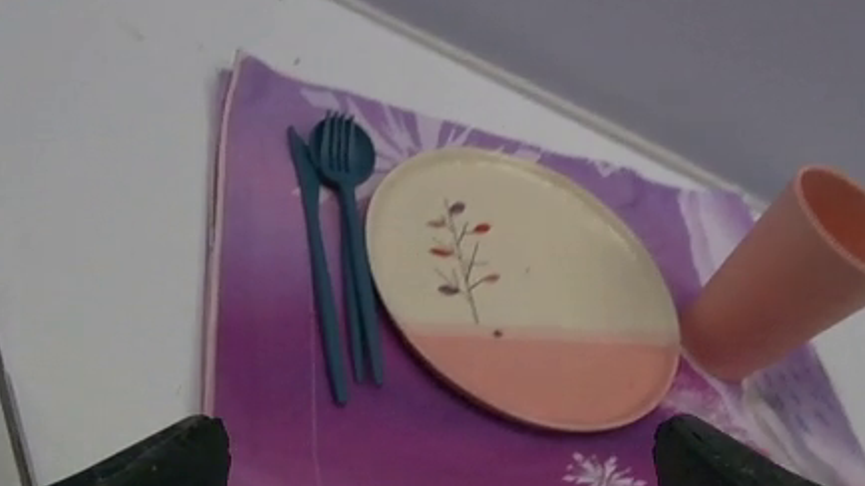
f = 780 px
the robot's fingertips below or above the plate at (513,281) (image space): Below.
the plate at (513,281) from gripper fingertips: 32.0 cm.
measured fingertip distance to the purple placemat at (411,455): 21.9 cm.
